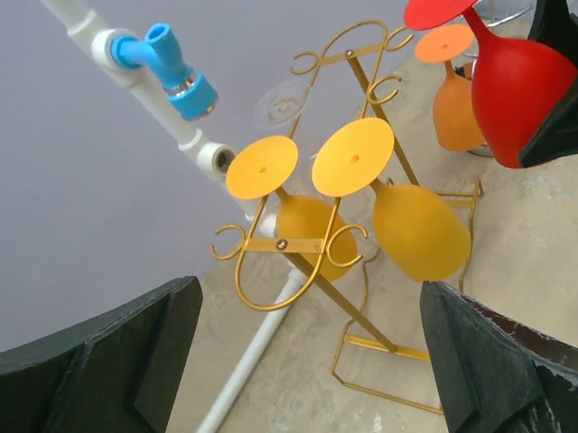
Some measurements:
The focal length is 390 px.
The z-distance from the camera to the rack located at <296, 244> is 299 mm.
Along the camera's viewing axis, point <563, 296> is 469 mm out.
Straight-line distance, the rack located at <296, 244> to point <490, 318>: 212 mm.
Point <312, 47> has a depth from the camera of 739 mm.
The camera is separated from point <30, 272> by 634 mm.
The estimated depth of point <382, 253> from the camera is 639 mm.
